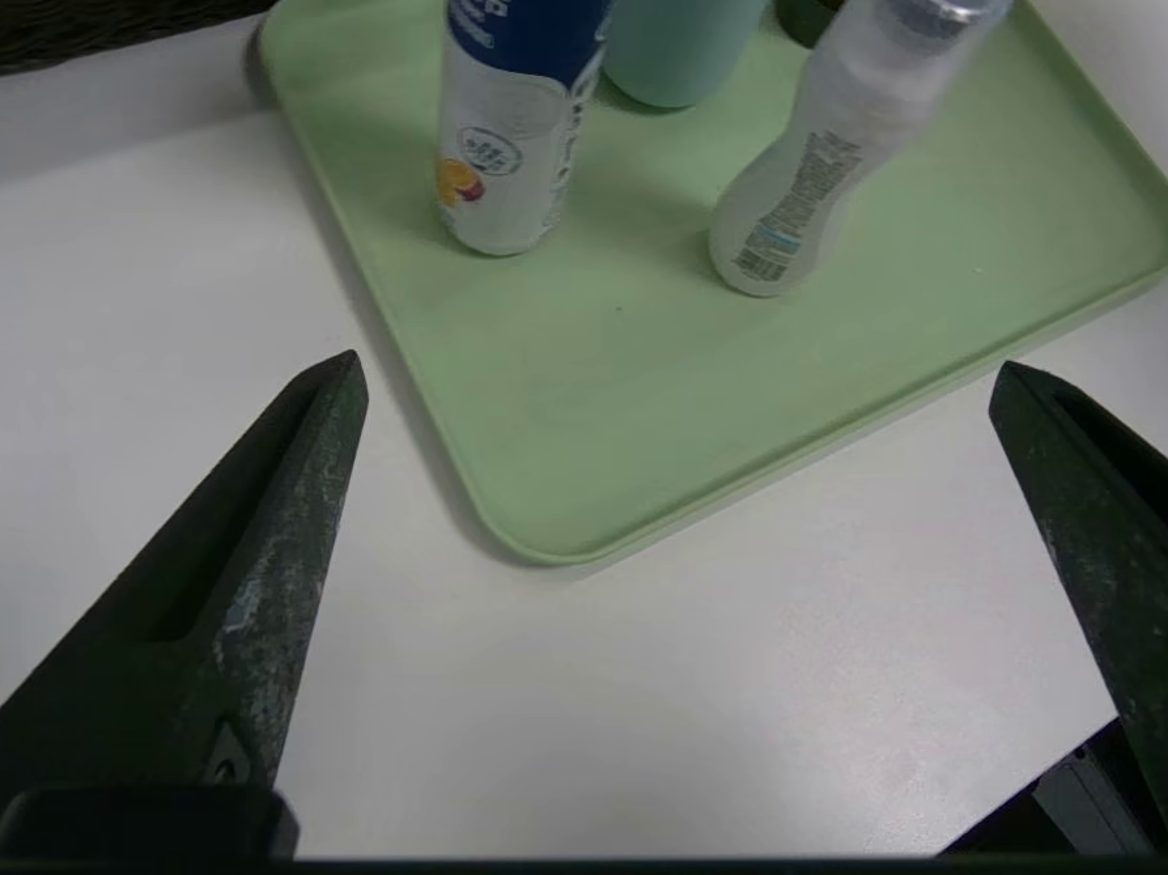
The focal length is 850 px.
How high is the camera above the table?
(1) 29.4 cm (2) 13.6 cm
1
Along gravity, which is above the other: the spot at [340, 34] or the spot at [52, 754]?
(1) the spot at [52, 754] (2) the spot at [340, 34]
1
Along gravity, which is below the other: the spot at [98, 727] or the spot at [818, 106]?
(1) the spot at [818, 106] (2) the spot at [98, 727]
1
